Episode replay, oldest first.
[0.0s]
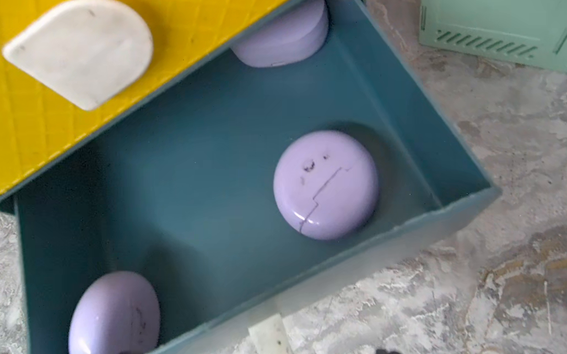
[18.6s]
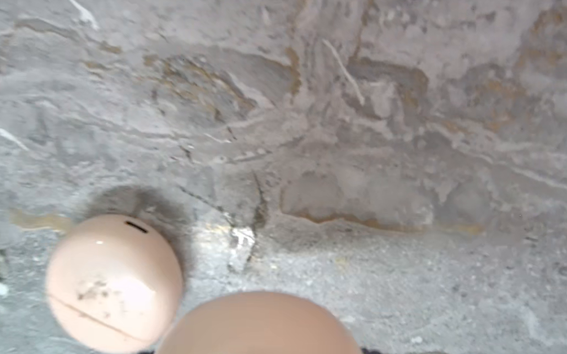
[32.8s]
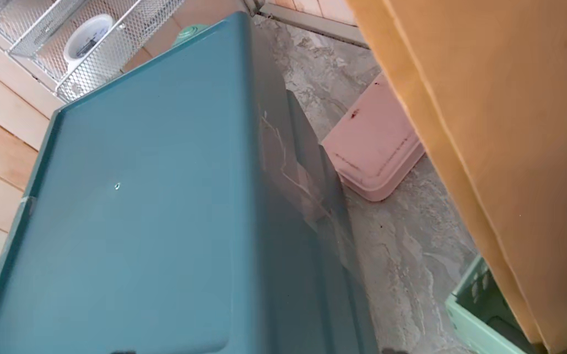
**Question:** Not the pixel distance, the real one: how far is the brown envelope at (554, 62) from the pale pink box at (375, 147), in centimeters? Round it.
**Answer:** About 26 cm

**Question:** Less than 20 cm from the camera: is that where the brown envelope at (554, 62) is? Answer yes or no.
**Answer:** Yes

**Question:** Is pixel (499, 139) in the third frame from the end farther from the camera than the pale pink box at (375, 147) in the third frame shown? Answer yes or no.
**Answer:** No

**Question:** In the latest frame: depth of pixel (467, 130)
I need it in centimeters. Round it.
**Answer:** About 12 cm

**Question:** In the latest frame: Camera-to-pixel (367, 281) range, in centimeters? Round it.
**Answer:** About 35 cm

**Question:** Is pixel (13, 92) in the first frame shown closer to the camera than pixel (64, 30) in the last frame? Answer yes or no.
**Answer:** Yes

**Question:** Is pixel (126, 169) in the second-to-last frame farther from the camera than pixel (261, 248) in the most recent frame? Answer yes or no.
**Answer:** No

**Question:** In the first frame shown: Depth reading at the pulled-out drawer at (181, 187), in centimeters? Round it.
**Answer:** About 21 cm

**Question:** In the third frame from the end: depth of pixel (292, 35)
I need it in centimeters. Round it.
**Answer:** About 19 cm

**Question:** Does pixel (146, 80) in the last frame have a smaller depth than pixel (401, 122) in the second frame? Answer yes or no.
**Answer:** No

